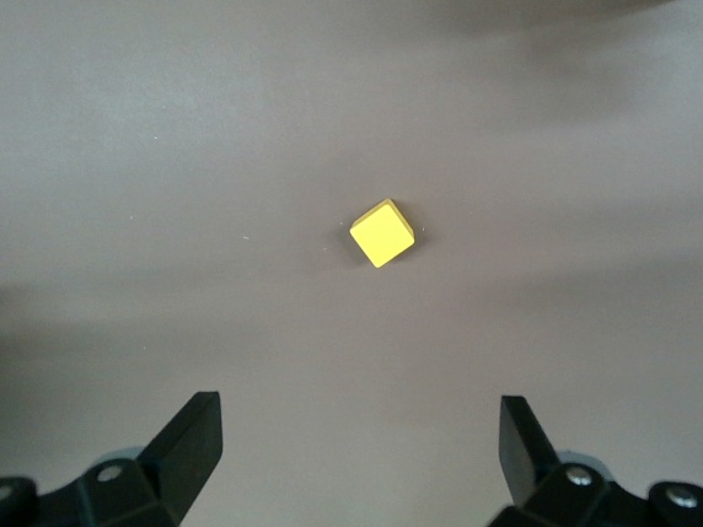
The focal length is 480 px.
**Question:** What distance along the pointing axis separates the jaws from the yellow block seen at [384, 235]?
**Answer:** About 0.321 meters, forward only.

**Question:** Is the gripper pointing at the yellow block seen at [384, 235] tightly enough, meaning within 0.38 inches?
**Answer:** no

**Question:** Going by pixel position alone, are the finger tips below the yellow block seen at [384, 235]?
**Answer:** Yes.

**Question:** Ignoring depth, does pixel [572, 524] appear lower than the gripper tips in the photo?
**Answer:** Yes.

